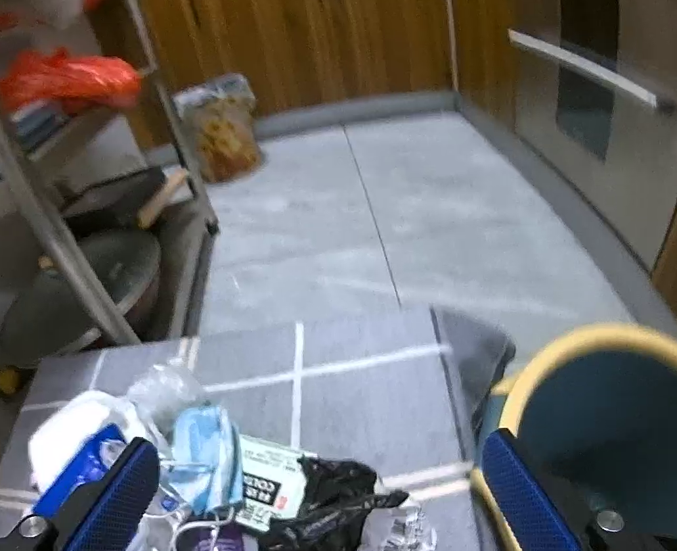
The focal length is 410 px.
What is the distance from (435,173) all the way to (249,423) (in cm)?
94.2

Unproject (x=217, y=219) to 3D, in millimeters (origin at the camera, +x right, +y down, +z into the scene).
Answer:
(-315, -152, 1019)

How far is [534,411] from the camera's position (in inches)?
12.81

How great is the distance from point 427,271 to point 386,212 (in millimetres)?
241

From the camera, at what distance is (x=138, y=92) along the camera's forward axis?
0.556 metres

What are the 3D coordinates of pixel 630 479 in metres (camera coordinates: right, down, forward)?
(0.358, 0.228, 0.344)

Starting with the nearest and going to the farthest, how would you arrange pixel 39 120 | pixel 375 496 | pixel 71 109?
pixel 375 496
pixel 39 120
pixel 71 109

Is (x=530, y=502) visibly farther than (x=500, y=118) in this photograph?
No

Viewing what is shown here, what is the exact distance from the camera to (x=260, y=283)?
33.48 inches

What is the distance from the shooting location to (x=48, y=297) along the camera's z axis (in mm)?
551

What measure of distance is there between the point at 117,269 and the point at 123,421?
331 millimetres

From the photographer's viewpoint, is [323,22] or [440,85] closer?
[323,22]

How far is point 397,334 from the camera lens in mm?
386

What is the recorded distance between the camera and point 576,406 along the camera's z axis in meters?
0.354

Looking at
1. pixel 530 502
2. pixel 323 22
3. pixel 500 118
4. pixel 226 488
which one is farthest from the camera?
pixel 323 22

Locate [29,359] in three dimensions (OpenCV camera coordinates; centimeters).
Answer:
(-44.3, 10.5, 44.5)

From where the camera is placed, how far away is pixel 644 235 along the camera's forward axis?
1.827 feet

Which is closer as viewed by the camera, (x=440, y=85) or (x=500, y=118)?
(x=500, y=118)

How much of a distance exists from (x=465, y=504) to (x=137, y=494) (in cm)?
24.7

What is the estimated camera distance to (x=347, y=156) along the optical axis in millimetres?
1257

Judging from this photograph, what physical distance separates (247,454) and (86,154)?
44.04 inches

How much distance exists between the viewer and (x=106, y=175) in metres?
1.124

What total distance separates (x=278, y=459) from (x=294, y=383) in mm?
88
